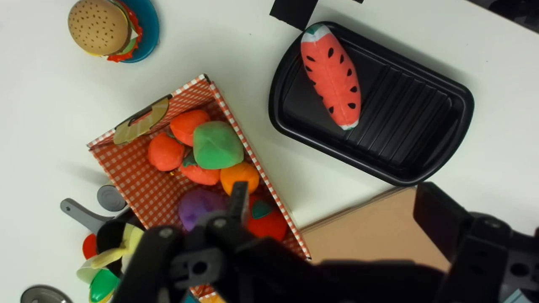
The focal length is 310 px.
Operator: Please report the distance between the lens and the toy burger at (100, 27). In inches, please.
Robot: 14.2
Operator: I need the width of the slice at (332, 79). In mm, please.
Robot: 54
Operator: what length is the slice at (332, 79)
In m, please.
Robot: 0.130
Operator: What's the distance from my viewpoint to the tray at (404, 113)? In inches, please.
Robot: 16.5
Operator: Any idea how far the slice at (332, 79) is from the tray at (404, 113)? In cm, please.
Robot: 12.6
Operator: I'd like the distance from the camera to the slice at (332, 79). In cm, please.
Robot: 36.5
